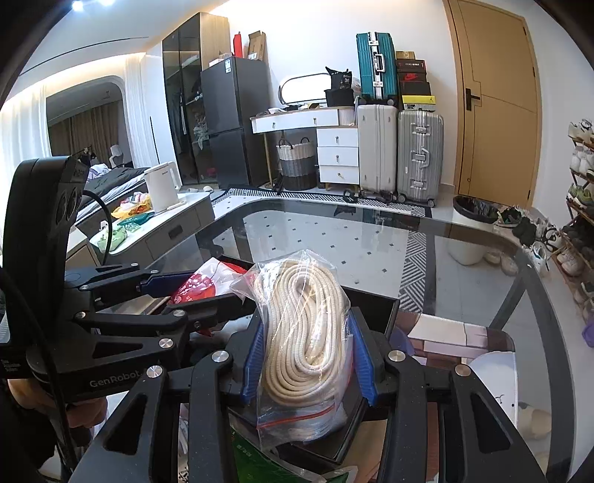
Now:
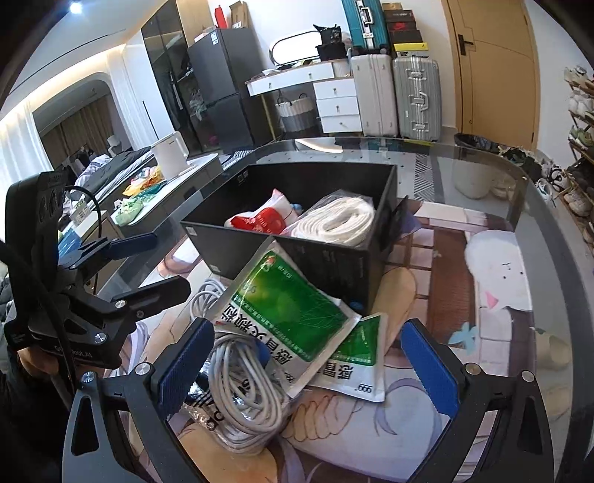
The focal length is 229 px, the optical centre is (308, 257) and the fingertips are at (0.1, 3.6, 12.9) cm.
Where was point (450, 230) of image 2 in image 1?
[446, 359]
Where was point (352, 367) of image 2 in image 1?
out of view
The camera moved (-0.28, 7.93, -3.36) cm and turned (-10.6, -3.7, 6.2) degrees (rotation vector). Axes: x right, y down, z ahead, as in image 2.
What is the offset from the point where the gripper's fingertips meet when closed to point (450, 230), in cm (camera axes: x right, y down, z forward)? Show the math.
Same point in image 1: (446, 359)
Lens distortion: too large to triangulate
Depth by eye ~ 21.6 cm
Right of the camera ~ 15.7 cm
Down from the camera ~ -2.9 cm
From the fingertips = (right, down, depth) - fingertips = (15.7, -2.9, 21.6) - (0.1, 3.6, 12.9) = (15.6, -6.5, 8.7) cm
Is that point where the fingertips would close? no
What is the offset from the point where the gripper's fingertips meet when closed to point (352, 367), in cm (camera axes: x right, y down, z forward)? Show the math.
Same point in image 1: out of view, so can't triangulate
Depth by eye ~ 13.6 cm
Right of the camera ~ 2.9 cm
Down from the camera ~ 7.2 cm
From the fingertips = (right, down, depth) - fingertips = (2.9, 7.2, 13.6) - (0.1, 3.6, 12.9) = (2.8, 3.6, 0.7) cm
Is that point where the fingertips would close? no
